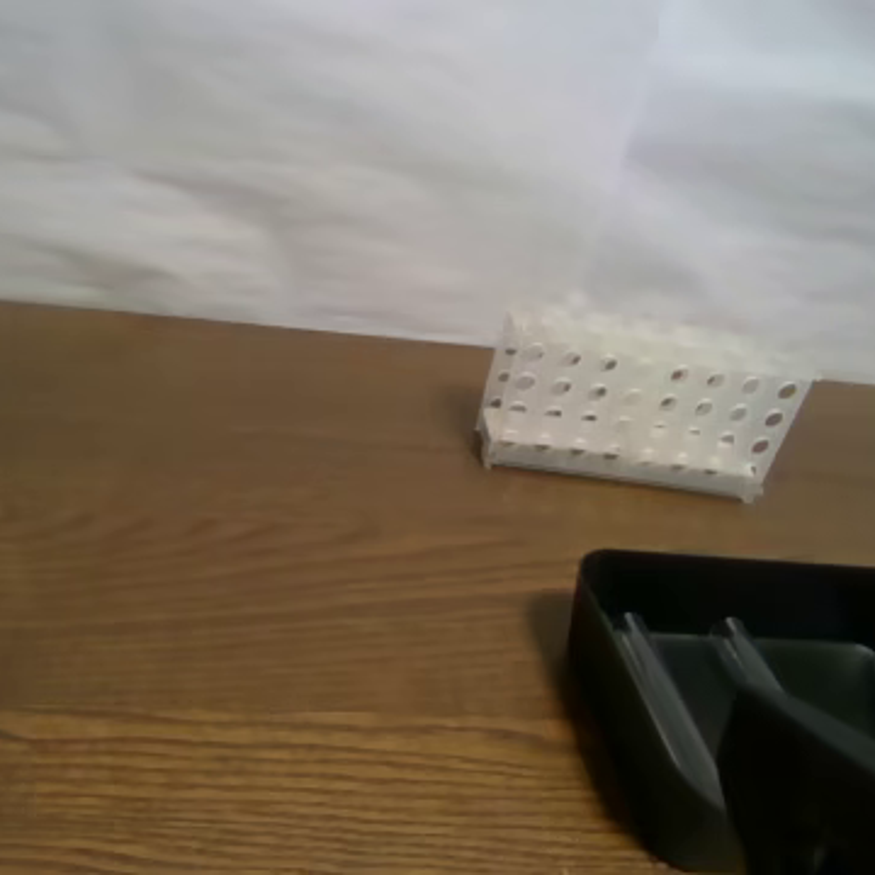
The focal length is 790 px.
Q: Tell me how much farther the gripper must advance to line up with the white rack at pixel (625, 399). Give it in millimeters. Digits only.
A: 375
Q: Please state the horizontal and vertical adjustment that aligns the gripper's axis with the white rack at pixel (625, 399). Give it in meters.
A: right by 0.168, then down by 0.117
